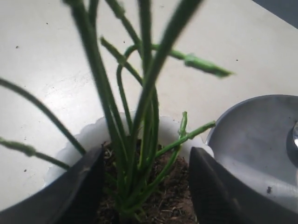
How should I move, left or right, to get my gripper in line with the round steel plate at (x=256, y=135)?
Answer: right
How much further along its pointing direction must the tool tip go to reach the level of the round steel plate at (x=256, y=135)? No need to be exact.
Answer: 15 cm
